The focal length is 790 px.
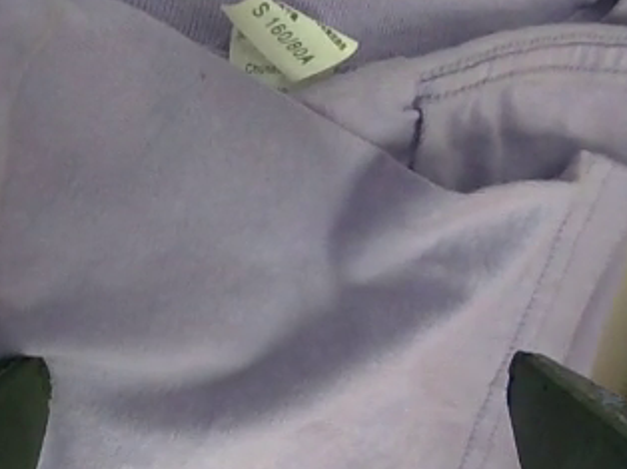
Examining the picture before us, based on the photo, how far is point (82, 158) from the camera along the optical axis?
0.451 feet

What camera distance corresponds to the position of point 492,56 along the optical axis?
0.18 metres

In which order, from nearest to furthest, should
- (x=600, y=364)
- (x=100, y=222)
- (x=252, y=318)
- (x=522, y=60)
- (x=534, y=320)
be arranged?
(x=100, y=222)
(x=252, y=318)
(x=522, y=60)
(x=534, y=320)
(x=600, y=364)

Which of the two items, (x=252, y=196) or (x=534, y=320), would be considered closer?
(x=252, y=196)

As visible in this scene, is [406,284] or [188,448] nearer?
[188,448]

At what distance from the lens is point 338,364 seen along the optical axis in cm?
17.6

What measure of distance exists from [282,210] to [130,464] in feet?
0.20

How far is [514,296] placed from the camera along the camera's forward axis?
0.671 feet

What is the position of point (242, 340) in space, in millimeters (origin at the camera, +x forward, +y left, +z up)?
(165, 15, -23)

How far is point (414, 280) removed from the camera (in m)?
0.18

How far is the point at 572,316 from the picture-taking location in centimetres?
22.3

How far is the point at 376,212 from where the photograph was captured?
0.580 ft

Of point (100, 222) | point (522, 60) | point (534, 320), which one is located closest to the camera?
point (100, 222)

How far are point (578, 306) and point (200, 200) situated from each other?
12.3 cm

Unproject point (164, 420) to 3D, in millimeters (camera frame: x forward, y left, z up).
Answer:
(157, 30, -38)

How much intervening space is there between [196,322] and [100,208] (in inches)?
1.24

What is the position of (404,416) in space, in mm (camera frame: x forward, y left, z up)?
(197, -23, -46)

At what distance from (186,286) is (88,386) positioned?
0.088ft

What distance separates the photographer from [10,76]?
0.413ft

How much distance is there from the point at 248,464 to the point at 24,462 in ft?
0.18

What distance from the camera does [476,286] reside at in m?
0.19

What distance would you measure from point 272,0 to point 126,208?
0.163 ft

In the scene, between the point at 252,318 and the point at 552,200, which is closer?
the point at 252,318
